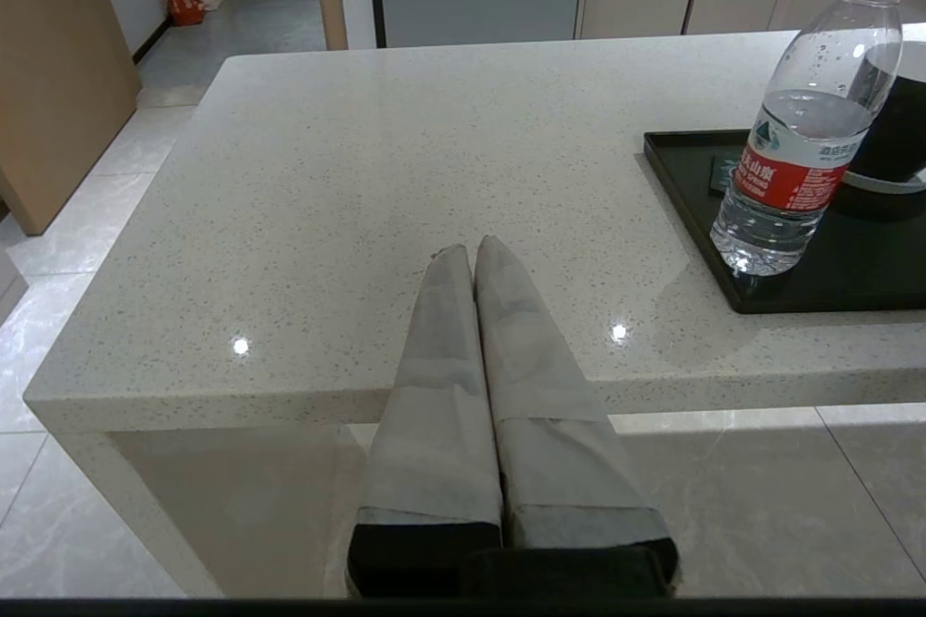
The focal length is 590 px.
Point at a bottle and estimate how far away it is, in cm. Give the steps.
Position in the image: (801, 137)
Opposite edges: (766, 88), (862, 139)
Size in the image = √((862 - 766)² + (139 - 88)²) = 109 px
Physical size ≈ 6.4 cm
Depth = focal length · physical size / size in the image = 590 · 6.4 / 109 = 34.6 cm
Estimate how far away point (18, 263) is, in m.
1.891
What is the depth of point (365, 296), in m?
0.442
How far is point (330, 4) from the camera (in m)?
2.380
